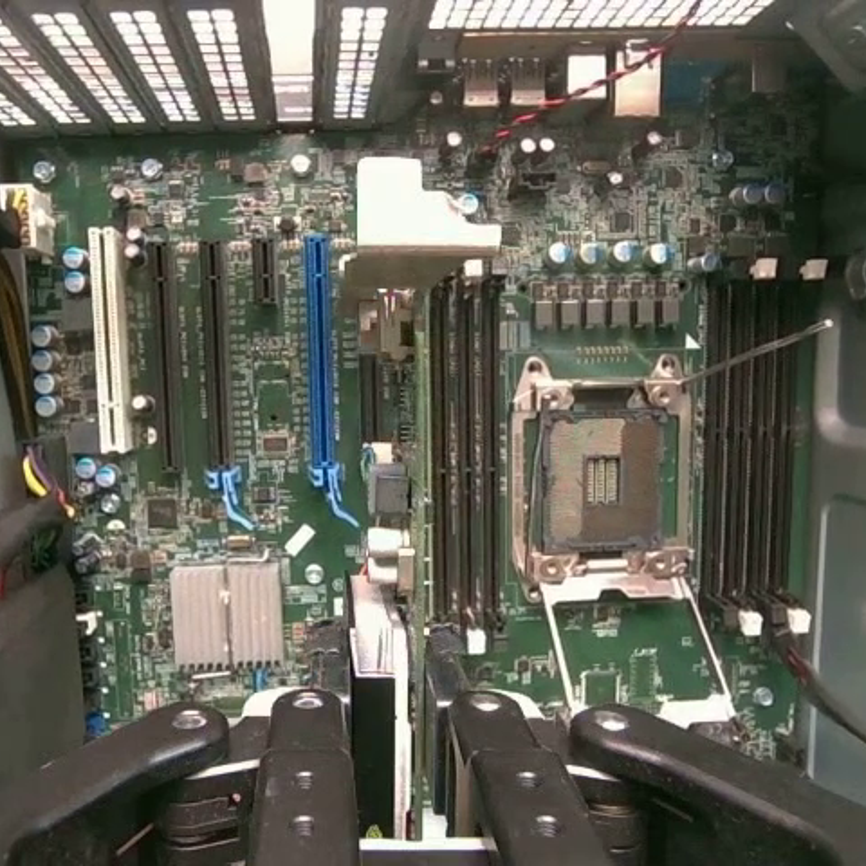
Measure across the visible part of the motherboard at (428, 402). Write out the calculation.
Physical size: about 31.7 cm
Opposite edges: (36, 392), (806, 412)
Apparent size = sqrt((806 - 36)^2 + (412 - 392)^2) = 770 px
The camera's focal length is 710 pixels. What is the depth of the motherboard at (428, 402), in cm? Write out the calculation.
Distance from the camera = focal length * physical size / apparent size = 710 * 31.7 / 770 = 29.2 cm
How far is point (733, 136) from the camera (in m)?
0.286
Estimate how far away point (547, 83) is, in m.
0.273
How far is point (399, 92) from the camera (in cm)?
26.4
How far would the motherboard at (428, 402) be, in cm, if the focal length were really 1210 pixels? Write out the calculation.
Distance from the camera = focal length * physical size / apparent size = 1210 * 31.7 / 770 = 49.8 cm
